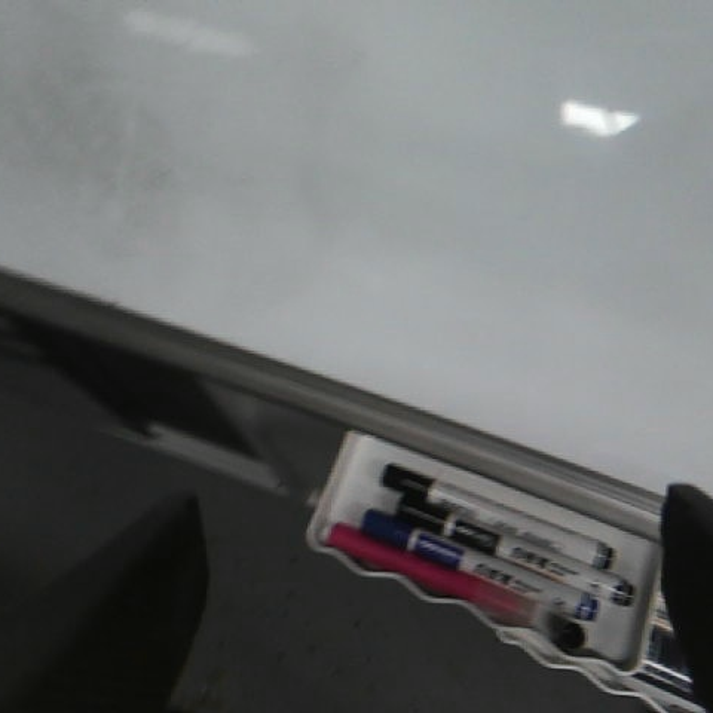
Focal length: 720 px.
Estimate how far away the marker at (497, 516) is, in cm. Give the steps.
Real span ≈ 14.6 cm
Opposite edges: (383, 473), (612, 560)
Span in pixels = √((612 - 383)² + (560 - 473)²) = 245 px
Distance = focal length · real span / span in pixels = 720 · 14.6 / 245 = 42.9 cm
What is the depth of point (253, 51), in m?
0.27
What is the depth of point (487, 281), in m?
0.27
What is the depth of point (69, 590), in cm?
8.8
